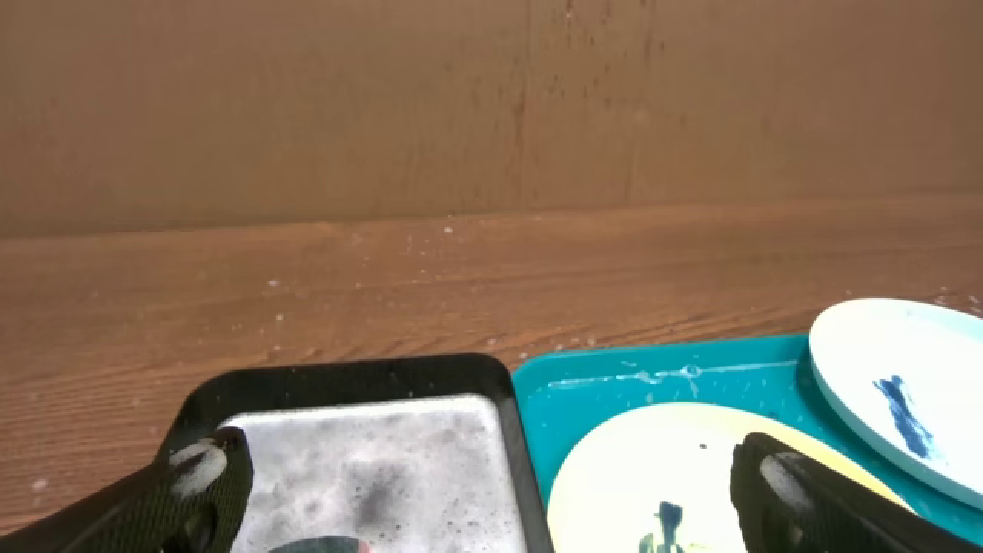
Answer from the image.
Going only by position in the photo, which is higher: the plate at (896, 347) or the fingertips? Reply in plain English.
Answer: The plate at (896, 347) is higher in the photo.
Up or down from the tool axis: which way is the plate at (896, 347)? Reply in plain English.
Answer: Shift down.
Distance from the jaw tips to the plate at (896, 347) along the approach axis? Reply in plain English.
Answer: Estimated 24.3 cm.
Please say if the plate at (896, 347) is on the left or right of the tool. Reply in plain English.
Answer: Right!
